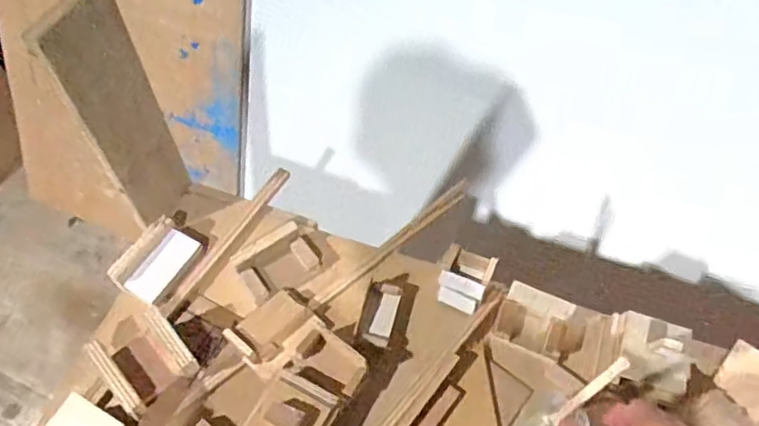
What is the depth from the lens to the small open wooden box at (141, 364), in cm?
65.5
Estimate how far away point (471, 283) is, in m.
0.676
